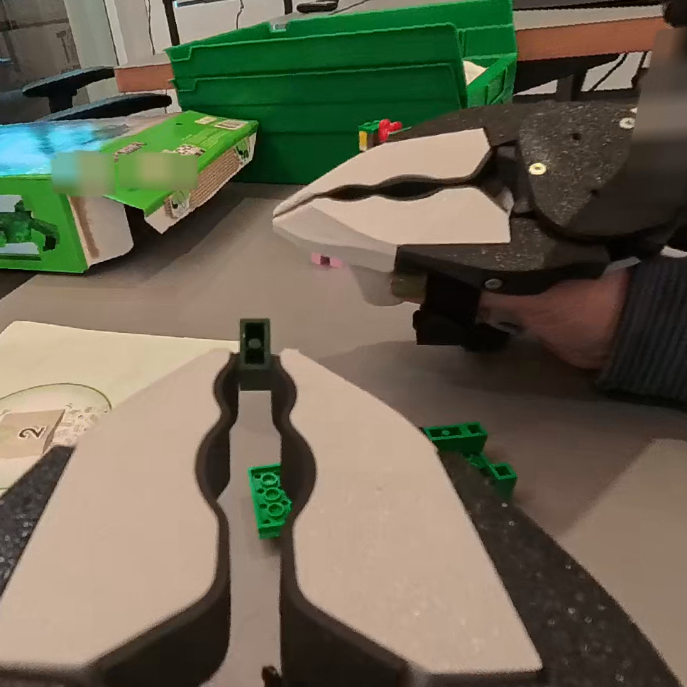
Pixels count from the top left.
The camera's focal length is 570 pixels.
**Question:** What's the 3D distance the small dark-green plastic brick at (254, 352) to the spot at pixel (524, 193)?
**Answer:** About 15.0 cm

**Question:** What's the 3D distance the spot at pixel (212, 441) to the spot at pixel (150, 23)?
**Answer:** About 463.5 cm

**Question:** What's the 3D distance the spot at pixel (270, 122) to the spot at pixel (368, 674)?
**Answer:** About 56.4 cm

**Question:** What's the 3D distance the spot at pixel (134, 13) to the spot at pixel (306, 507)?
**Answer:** About 460.7 cm

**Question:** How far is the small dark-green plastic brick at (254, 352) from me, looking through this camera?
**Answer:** About 13.7 cm

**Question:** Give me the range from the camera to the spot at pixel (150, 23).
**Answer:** About 395.9 cm

